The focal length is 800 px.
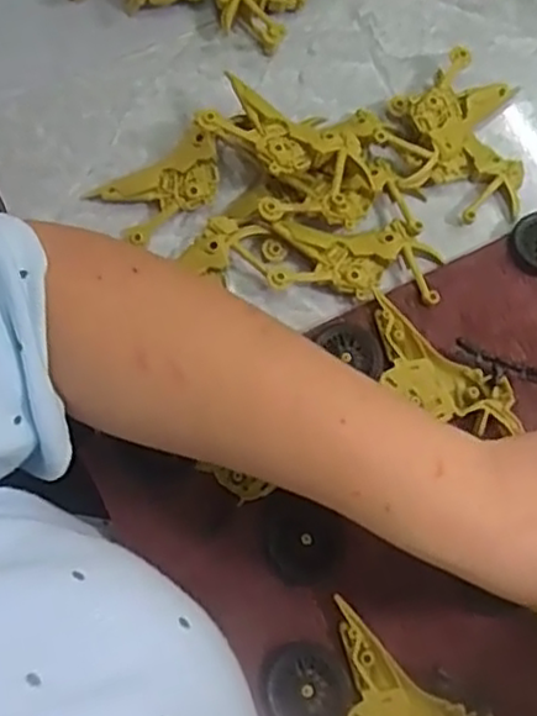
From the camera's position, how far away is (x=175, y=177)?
0.454 meters

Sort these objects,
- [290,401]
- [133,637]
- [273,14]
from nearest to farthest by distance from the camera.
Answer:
1. [133,637]
2. [290,401]
3. [273,14]

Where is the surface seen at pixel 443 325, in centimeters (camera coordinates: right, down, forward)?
(9.5, -1.8, 44.1)

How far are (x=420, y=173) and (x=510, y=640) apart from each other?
0.814 ft

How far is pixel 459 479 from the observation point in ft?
1.047

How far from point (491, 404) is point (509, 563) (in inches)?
4.56

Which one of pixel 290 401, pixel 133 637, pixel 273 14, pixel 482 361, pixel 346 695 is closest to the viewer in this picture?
pixel 133 637

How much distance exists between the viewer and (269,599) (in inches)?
15.42

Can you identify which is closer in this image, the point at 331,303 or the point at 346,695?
the point at 346,695

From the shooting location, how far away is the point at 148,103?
490mm

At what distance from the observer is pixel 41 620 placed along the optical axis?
261 millimetres

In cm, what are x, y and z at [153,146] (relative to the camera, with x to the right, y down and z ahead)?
(-7.0, -12.9, 48.0)

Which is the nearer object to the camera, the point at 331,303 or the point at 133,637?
the point at 133,637

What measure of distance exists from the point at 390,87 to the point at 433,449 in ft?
0.887

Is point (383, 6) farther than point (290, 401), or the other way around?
point (383, 6)

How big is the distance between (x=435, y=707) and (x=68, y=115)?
1.245 ft

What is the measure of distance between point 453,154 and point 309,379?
21.0 cm

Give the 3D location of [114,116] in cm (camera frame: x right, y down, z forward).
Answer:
(-9.5, -14.9, 48.2)

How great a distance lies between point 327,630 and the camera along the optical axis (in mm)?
387

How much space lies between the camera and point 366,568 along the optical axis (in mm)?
391

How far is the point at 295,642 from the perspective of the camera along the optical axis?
1.260 feet

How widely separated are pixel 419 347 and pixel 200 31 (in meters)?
0.254

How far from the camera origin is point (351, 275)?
44.2 cm
